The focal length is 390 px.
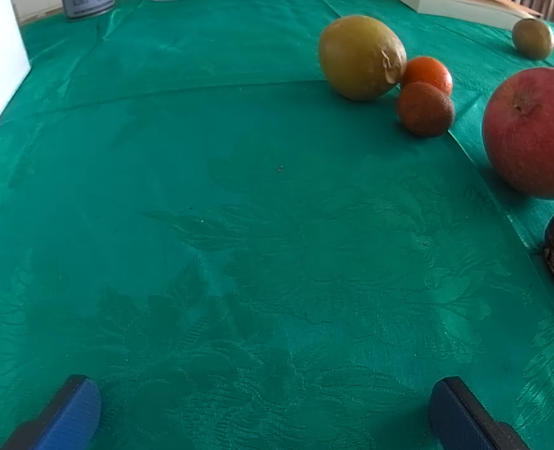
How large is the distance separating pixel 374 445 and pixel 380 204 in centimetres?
10.0

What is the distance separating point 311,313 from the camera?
0.424ft

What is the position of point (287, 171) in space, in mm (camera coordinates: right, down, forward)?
(5, -25, 178)

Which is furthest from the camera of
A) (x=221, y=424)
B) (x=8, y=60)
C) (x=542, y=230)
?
(x=8, y=60)

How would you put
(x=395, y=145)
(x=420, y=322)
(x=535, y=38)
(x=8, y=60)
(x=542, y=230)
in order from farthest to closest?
(x=535, y=38) → (x=8, y=60) → (x=395, y=145) → (x=542, y=230) → (x=420, y=322)

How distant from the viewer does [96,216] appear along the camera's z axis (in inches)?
6.22

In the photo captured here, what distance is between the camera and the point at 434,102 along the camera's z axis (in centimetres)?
18.6

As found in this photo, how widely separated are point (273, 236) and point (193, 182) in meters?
0.047

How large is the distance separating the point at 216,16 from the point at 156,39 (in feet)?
0.237

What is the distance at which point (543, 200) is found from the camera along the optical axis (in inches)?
6.89

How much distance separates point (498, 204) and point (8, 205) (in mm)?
242

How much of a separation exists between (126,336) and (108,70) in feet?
0.723

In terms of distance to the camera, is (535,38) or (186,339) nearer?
(186,339)

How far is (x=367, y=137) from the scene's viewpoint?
0.199 m

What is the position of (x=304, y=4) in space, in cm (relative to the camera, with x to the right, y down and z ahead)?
(3.1, -23.6, 37.1)

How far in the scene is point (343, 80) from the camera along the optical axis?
0.681ft

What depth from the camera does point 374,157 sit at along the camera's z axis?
188 mm

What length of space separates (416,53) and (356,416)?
0.289m

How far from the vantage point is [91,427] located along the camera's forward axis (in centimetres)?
9.4

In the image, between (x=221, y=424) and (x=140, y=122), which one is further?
(x=140, y=122)

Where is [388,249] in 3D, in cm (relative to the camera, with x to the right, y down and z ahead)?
(4.3, 0.9, 14.9)

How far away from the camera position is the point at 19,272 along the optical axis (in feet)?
0.449

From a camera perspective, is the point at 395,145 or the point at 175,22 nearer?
the point at 395,145
